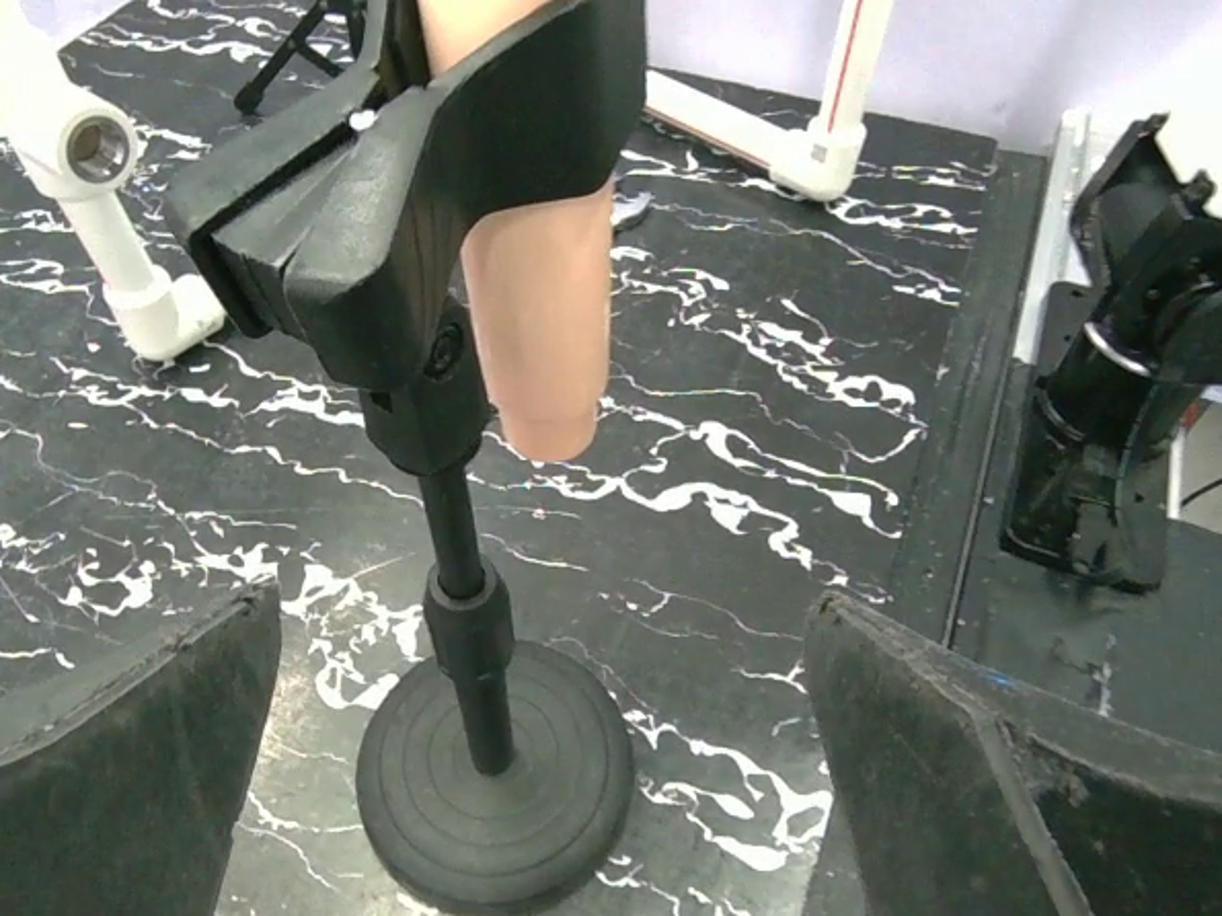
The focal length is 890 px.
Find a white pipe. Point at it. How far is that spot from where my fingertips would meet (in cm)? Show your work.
Where the fingertips would meet: pixel (538, 607), depth ≈ 14.9 cm
White pipe: pixel (70, 134), depth ≈ 35.5 cm
Ahead = object depth − fingertip depth = 35.5 − 14.9 = 20.6 cm
Right of the fingertips ≈ -19.2 cm
Down from the fingertips ≈ -16.6 cm
Total distance = √(ahead² + right² + down²) = √(20.6² + (-19.2)² + (-16.6)²) = 32.7 cm
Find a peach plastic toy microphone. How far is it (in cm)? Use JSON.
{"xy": [535, 255], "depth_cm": 17.1}
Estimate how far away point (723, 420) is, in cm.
46.6
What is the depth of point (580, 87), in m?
0.143
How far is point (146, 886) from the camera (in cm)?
10.1
